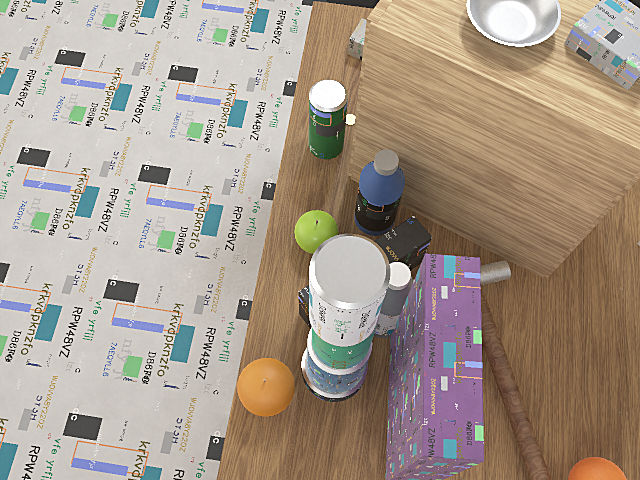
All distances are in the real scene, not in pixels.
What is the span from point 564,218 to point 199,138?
1.38 metres

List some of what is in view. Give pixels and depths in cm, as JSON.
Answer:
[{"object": "bottle", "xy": [379, 194], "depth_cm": 88.5}]

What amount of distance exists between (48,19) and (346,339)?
6.404 feet

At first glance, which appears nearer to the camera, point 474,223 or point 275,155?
point 474,223

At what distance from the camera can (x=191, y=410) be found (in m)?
1.71

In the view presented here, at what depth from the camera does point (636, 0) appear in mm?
1410

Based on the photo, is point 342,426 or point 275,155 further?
point 275,155

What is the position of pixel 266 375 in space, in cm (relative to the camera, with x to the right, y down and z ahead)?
(-6.5, 16.6, 84.6)

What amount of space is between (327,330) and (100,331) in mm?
1308

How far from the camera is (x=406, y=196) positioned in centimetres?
98.7

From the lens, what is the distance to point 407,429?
2.274 feet

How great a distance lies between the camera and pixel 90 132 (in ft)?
6.63

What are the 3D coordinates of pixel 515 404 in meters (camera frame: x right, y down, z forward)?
(0.248, 0.209, 0.878)

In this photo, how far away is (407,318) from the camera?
2.500 feet

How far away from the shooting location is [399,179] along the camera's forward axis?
884 millimetres

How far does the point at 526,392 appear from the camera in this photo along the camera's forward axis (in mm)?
909

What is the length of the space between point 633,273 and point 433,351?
19.57 inches

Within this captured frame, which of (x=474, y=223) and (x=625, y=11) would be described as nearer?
(x=625, y=11)
